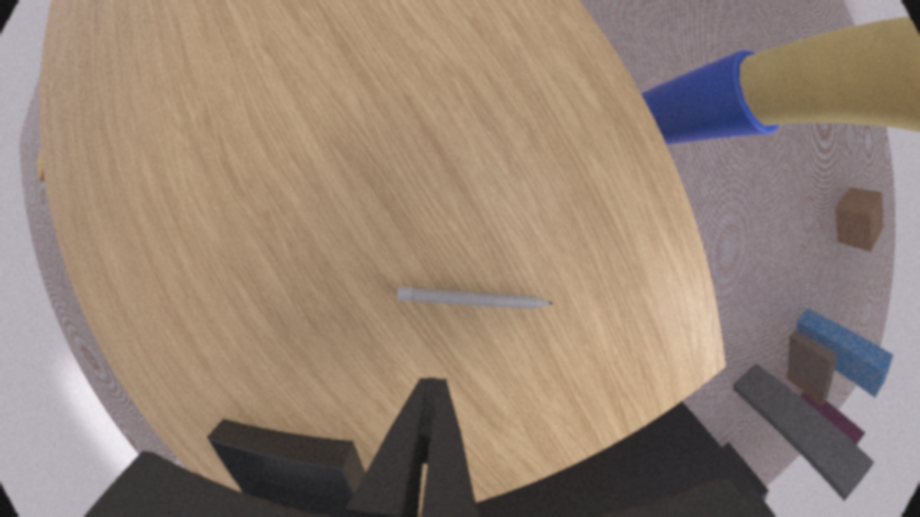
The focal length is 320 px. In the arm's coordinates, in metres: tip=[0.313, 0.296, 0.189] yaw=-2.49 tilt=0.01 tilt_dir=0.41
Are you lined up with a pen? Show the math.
Pen: at (470, 297)
Going straight down, the gripper lands at: (447, 294)
Offset right in the picture ≈ 0.017 m
Offset up in the picture ≈ -0.002 m
Picture right, in the arm's axes = (cos(yaw), sin(yaw)) = (cos(-2.49), sin(-2.49)) = (-0.795, -0.606)
Picture up, in the arm's axes = (-sin(yaw), cos(yaw)) = (0.606, -0.795)
Move = offset right · picture right + offset up · picture up = 0.017 · (-0.795, -0.606) + (-0.002) · (0.606, -0.795) = (-0.015, -0.009) m
Goal = tip + move = (0.313, 0.296) + (-0.015, -0.009) = (0.298, 0.287) m
Length of the move = √((-0.015)² + (-0.009)²) = 0.017 m
Lined up (within 0.02 m)? 0.017 < 0.02, so yes
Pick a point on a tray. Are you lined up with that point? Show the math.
Tray: at (288, 476)
Going straight down, the gripper lands at: (447, 294)
Offset right in the picture ≈ -0.219 m
Offset up in the picture ≈ -0.279 m
Picture right, in the arm's axes = (cos(yaw), sin(yaw)) = (cos(-2.49), sin(-2.49)) = (-0.795, -0.606)
Picture up, in the arm's axes = (-sin(yaw), cos(yaw)) = (0.606, -0.795)
Move = offset right · picture right + offset up · picture up = -0.219 · (-0.795, -0.606) + (-0.279) · (0.606, -0.795) = (0.005, 0.355) m
Goal = tip + move = (0.313, 0.296) + (0.005, 0.355) = (0.318, 0.651) m
Length of the move = √(0.005² + 0.355²) = 0.355 m
Lined up (within 0.02 m)? 0.355 ≥ 0.02, so no
